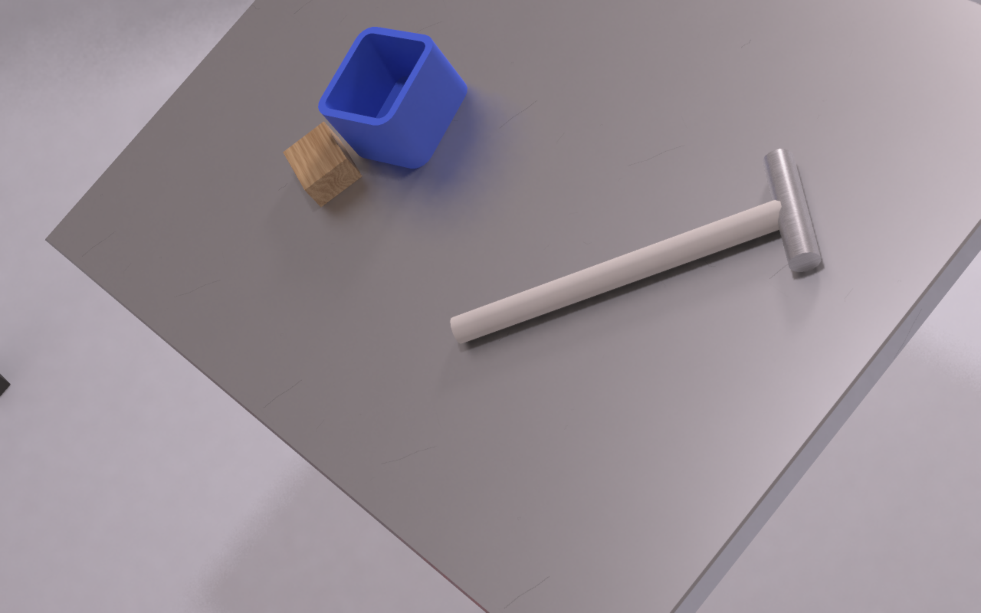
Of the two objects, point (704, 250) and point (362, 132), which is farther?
point (362, 132)

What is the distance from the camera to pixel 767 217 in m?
1.413

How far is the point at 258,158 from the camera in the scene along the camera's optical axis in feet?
5.787

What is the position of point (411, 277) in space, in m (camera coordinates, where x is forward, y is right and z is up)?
(1.588, -0.074, 0.027)

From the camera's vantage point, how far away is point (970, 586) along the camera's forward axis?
2027 mm

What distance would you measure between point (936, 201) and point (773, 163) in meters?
0.140

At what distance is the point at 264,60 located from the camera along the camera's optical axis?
1838 millimetres

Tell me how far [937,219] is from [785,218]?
0.120m

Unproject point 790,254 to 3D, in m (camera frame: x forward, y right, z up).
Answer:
(1.384, 0.243, 0.043)

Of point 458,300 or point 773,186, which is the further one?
point 458,300

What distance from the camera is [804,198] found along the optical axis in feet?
4.647

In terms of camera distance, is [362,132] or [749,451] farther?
[362,132]

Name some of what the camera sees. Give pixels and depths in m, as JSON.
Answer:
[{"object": "bin", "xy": [378, 90], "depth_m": 1.705}]

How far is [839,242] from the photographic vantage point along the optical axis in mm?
1398

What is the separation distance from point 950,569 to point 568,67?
2.739 ft

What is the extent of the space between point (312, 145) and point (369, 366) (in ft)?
0.852

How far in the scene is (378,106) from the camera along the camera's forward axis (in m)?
1.712

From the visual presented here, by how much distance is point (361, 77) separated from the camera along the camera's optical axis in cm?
168.2
